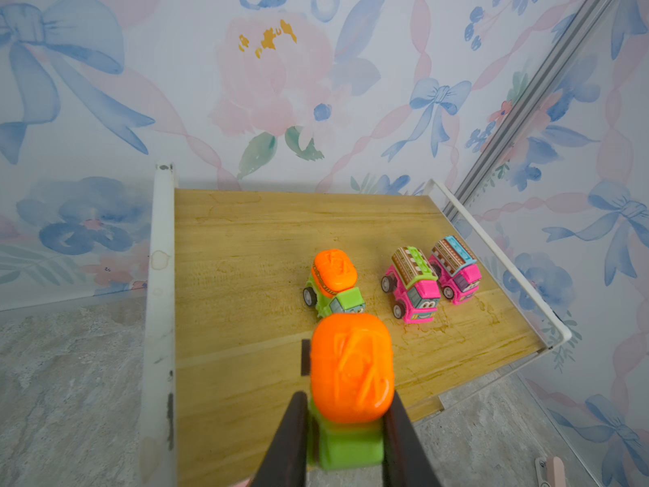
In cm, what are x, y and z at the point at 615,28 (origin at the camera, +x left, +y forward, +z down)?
(-51.7, 45.6, -35.7)

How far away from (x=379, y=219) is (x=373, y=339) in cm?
22.2

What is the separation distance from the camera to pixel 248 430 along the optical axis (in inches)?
5.50

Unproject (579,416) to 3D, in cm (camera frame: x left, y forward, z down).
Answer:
(-57.5, 56.7, 36.5)

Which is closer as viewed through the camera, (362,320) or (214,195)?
(362,320)

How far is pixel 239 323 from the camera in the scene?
0.17 metres

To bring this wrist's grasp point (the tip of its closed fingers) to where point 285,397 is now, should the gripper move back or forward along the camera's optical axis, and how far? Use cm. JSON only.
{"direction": "forward", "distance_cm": 6.1}

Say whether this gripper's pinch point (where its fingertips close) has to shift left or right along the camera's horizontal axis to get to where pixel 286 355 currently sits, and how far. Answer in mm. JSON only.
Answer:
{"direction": "left", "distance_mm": 29}

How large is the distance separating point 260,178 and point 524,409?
708 mm

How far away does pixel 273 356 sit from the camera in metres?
0.17

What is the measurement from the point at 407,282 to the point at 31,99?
0.43m

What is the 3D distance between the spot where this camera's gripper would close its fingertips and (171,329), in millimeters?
93

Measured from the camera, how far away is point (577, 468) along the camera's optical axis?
0.51 m

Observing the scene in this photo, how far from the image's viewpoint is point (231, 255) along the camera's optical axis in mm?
207

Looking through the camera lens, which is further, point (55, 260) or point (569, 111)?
point (569, 111)

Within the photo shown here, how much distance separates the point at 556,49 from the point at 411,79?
0.35 m

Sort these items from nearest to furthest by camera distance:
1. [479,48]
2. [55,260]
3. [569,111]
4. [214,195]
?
[214,195]
[55,260]
[479,48]
[569,111]

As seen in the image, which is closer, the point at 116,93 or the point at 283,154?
the point at 116,93

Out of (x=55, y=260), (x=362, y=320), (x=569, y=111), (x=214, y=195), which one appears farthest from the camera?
(x=569, y=111)

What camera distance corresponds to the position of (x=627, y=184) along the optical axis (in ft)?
1.52

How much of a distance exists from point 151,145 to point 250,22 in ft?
0.65

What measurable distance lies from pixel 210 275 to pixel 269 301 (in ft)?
0.14

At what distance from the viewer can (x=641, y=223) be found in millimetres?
451

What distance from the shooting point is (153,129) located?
1.240 ft

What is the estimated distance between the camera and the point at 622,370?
493mm

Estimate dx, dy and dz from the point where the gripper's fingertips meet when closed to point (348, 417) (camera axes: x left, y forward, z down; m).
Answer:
(0.000, -0.023, -0.011)

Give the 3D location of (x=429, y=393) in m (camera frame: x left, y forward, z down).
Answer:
(-0.071, 0.176, 0.094)
